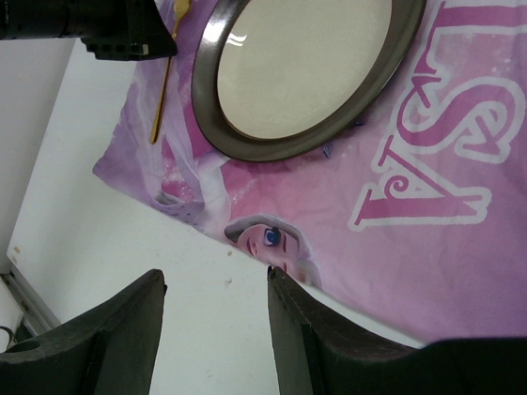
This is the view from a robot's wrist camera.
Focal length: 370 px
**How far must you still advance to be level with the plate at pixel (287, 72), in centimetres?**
23.7 centimetres

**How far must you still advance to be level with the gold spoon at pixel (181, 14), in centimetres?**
40.4 centimetres

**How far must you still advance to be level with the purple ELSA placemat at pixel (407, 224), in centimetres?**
7.6 centimetres

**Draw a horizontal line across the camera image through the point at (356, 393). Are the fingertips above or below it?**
above

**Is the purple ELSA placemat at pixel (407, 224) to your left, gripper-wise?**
no

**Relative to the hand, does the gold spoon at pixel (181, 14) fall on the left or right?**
left

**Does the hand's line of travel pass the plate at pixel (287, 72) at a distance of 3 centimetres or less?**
no

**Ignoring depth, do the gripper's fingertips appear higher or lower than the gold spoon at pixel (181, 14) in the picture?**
lower

